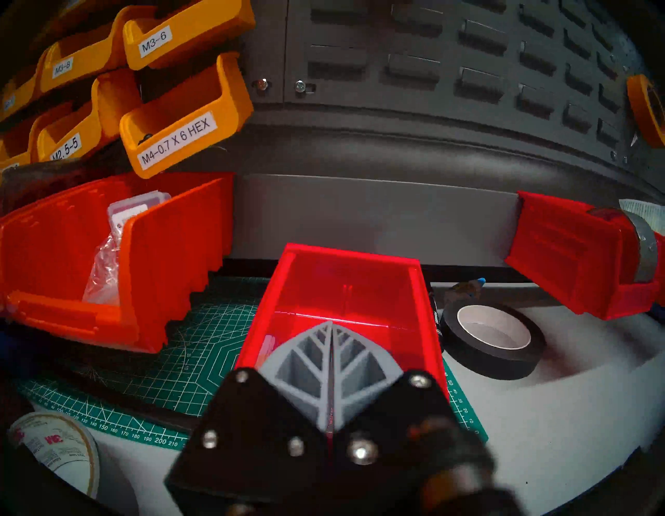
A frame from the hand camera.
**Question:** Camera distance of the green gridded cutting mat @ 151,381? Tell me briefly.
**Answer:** From where the picture was taken, the green gridded cutting mat @ 151,381 is about 18.8cm away.

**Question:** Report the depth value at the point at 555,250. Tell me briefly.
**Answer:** From the lens, the point at 555,250 is about 19.5cm away.

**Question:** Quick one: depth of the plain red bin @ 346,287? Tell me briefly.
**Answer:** The distance from the camera to the plain red bin @ 346,287 is 21.1cm.

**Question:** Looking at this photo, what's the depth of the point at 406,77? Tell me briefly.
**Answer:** The point at 406,77 is at a depth of 21.3cm.

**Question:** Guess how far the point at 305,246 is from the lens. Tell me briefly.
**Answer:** The distance from the camera to the point at 305,246 is 19.7cm.

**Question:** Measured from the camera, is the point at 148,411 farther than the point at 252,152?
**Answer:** Nope

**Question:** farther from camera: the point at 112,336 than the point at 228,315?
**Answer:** Nope

